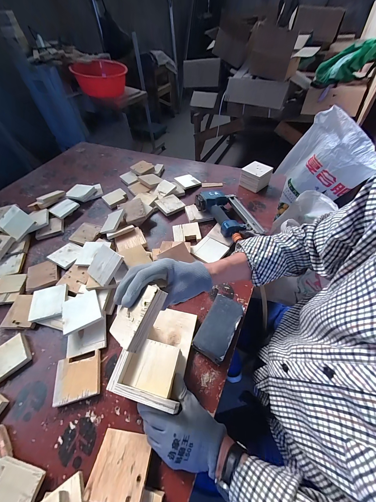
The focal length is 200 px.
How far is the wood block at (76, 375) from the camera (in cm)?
43.2
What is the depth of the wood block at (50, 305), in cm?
53.3
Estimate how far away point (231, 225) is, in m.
0.645
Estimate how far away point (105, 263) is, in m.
0.534
